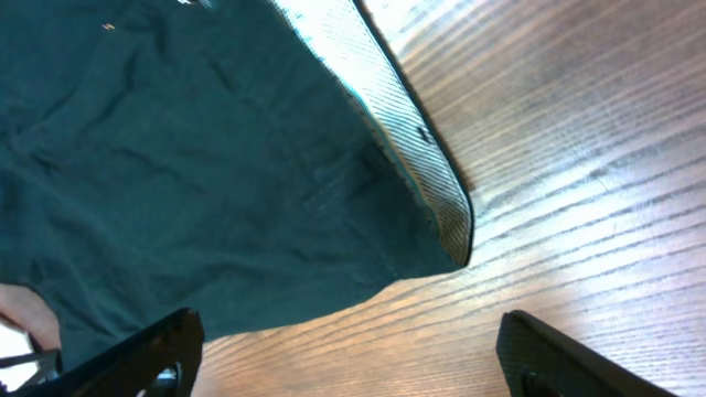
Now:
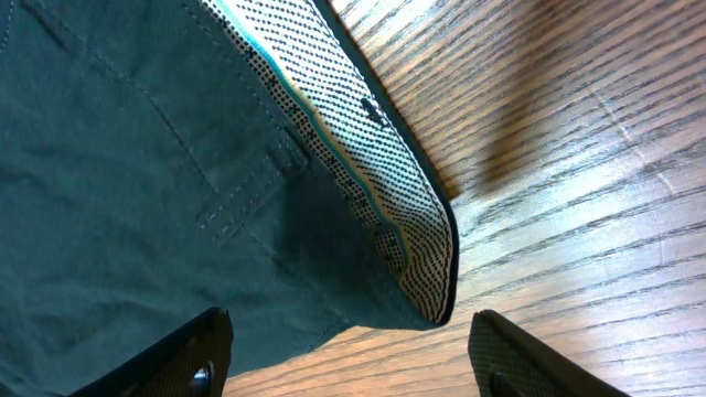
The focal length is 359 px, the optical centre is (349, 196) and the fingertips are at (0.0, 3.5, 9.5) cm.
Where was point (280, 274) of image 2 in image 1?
[355, 240]
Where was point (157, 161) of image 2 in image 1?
[276, 162]
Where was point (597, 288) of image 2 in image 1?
[566, 254]
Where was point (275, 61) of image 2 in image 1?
[366, 102]
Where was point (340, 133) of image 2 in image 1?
[401, 147]
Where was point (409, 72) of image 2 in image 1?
[448, 111]
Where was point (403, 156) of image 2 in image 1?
[440, 162]
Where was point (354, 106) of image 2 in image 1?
[412, 130]
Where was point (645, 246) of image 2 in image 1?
[595, 224]
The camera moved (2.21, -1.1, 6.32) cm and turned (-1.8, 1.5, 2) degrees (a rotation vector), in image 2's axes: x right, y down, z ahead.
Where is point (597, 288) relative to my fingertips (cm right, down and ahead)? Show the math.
Same point in image 1: (566, 254)
Lens distortion: small
Without the rotation = (566, 254) rotated by (1.8, -1.5, -2) degrees = (554, 234)
Disparity in y = 234 - 288 = -54 px
Pixels from centre = 234 - 196 = 38 px
Depth = (focal length * move down - pixels from centre * move ahead) / disparity = (359 * (-1.1) - 38 * 6.32) / (-54) = (-394.9 - 240.16) / (-54) = -635.06 / (-54) = 11.8 cm
Right of the camera = (x - centre x) * depth / focal length = (597 - 349) * 11.8 / 359 = 8.2 cm
Down from the camera = (y - centre y) * depth / focal length = (288 - 196) * 11.8 / 359 = 3.0 cm
From the fingertips = (right, down, depth) - fingertips = (8.2, 3.0, 11.8) - (0.0, 3.5, 9.5) = (8.2, -0.5, 2.3) cm
Is that point where the fingertips would close? no
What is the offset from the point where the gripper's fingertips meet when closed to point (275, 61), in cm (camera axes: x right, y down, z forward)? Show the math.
Same point in image 1: (366, 102)
Lens distortion: small
Without the rotation = (366, 102) rotated by (1.8, -1.5, -2) degrees = (353, 90)
Disparity in x = 353 - 275 = 78 px
Pixels from centre = 353 - 349 = 4 px
Depth = (focal length * move right - pixels from centre * move ahead) / disparity = (359 * 2.21 - 4 * 6.32) / 78 = (793.39 - 25.28) / 78 = 768.11 / 78 = 9.8 cm
Right of the camera = (x - centre x) * depth / focal length = (275 - 349) * 9.8 / 359 = -2.0 cm
Down from the camera = (y - centre y) * depth / focal length = (61 - 196) * 9.8 / 359 = -3.7 cm
From the fingertips = (right, down, depth) - fingertips = (-2.0, -3.7, 9.8) - (0.0, 3.5, 9.5) = (-2.0, -7.2, 0.3) cm
Is that point where the fingertips would close? no
